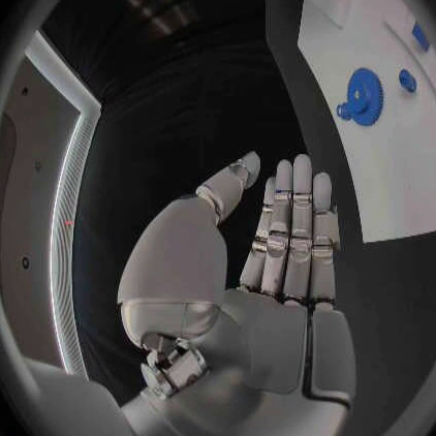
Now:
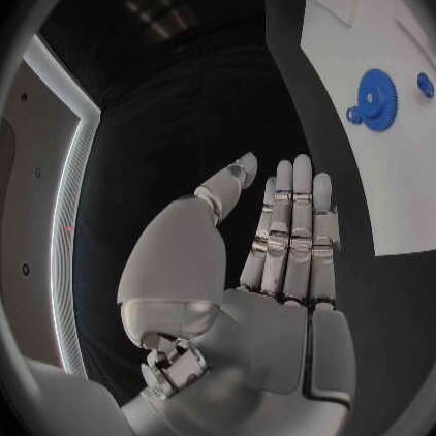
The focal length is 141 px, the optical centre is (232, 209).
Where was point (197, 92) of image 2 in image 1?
[198, 88]
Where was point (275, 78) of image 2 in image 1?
[275, 76]
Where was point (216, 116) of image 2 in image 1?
[216, 112]
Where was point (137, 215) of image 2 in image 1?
[137, 208]
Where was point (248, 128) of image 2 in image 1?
[247, 125]
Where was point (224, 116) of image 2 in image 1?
[224, 112]
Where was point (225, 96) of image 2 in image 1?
[225, 93]
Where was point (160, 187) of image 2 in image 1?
[160, 181]
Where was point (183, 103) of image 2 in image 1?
[184, 99]
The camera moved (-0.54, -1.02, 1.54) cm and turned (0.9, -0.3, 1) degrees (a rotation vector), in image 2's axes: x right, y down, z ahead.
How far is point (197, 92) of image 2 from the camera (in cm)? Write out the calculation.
Same point in image 1: (198, 88)
Lens distortion: too large to triangulate
Depth by eye ≈ 78.1 cm
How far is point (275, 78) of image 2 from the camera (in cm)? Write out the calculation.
Same point in image 1: (275, 76)
Lens distortion: too large to triangulate
Depth by eye ≈ 69.4 cm
